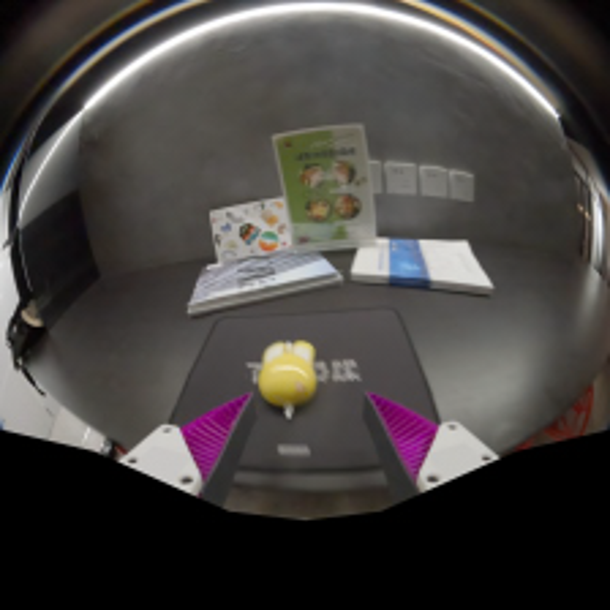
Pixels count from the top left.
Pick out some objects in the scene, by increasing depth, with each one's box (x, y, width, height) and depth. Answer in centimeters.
1. yellow computer mouse: [259, 340, 57, 79], 22.6 cm
2. black mouse pad: [172, 310, 266, 161], 29.6 cm
3. white and blue book: [351, 240, 142, 54], 44.7 cm
4. gray magazine: [188, 251, 155, 65], 49.2 cm
5. green booklet: [272, 125, 104, 126], 50.6 cm
6. white wall socket: [449, 172, 25, 30], 52.5 cm
7. white wall socket: [419, 166, 30, 33], 53.4 cm
8. white wall socket: [384, 161, 33, 35], 54.6 cm
9. white patterned card: [210, 196, 81, 68], 61.9 cm

